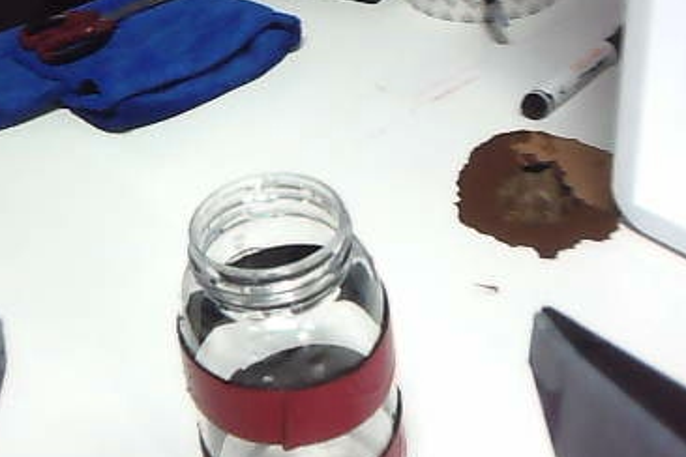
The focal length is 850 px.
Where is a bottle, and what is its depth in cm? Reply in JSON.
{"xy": [283, 323], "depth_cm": 22.6}
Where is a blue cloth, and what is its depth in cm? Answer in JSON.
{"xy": [199, 44], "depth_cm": 57.5}
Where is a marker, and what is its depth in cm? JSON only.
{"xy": [559, 88], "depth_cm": 50.1}
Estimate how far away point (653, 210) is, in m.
0.388
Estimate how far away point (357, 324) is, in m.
0.232
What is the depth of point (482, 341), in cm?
35.8
